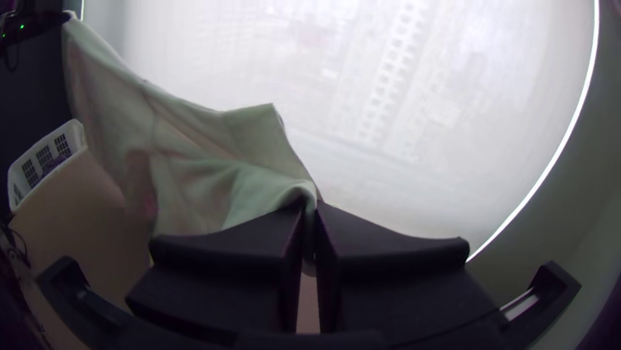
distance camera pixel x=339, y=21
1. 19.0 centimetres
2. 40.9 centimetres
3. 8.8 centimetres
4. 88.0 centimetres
2
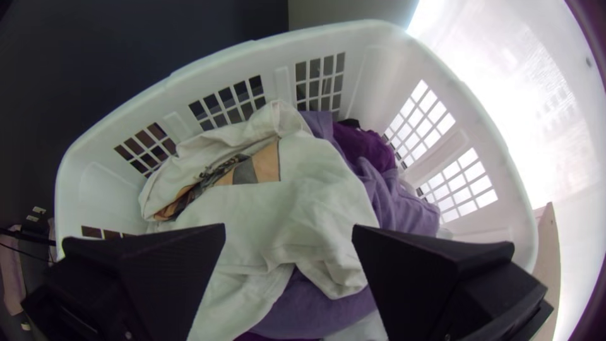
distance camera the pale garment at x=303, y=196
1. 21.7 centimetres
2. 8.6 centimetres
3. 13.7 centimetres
1
